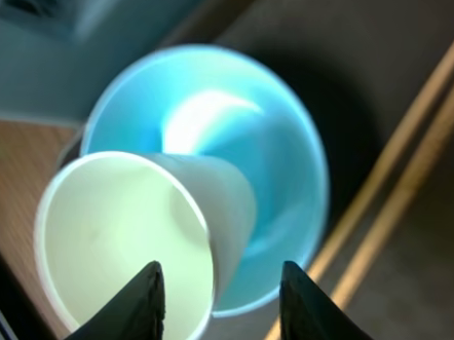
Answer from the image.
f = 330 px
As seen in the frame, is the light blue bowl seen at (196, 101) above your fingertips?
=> Yes
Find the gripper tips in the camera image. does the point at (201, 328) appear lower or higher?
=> Lower
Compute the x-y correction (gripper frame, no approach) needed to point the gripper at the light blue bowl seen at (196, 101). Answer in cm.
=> 1.2 cm left, 3.0 cm up
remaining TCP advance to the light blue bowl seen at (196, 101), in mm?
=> About 103 mm
